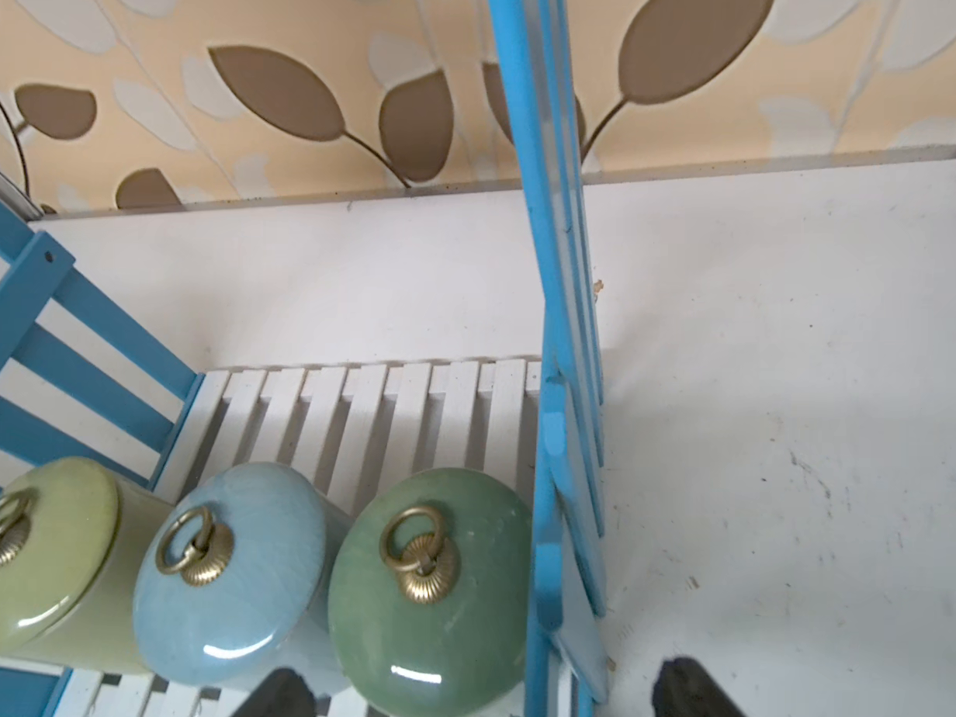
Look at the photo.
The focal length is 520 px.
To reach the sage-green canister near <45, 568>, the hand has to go left.
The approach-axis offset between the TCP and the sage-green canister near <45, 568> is 10.3 cm.
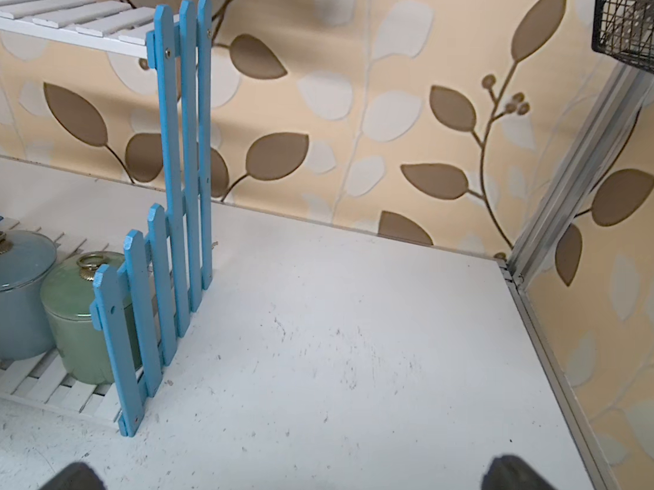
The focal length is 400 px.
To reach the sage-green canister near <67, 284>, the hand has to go left.
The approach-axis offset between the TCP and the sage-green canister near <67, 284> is 21.7 cm.
